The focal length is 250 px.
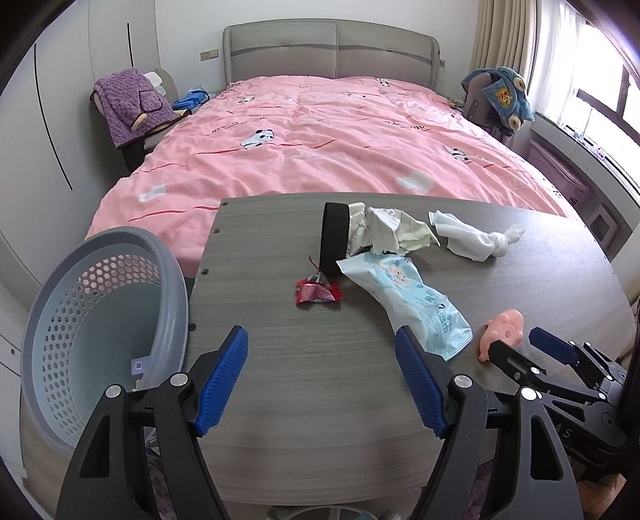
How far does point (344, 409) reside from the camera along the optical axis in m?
0.151

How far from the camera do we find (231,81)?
149.1cm

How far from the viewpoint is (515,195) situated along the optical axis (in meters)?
0.465

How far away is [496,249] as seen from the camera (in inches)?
8.76

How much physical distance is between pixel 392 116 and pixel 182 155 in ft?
2.481

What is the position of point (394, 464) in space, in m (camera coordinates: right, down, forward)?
(0.049, 0.129, 0.124)

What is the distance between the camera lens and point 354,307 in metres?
0.200

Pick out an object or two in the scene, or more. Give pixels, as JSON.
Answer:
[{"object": "basket", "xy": [100, 320]}]

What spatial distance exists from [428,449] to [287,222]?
249mm

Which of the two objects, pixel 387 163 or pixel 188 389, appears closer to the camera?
pixel 188 389

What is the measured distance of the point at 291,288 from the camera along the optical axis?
8.27 inches

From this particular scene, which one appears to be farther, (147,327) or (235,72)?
(235,72)

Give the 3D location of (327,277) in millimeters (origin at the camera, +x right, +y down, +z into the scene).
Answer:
(5, 4, 204)

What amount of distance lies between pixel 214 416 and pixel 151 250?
0.652 ft

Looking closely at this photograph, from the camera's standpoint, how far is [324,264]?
0.198 meters

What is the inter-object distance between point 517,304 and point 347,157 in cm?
44.8

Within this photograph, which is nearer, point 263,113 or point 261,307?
point 261,307

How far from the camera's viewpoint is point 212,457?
0.122 m
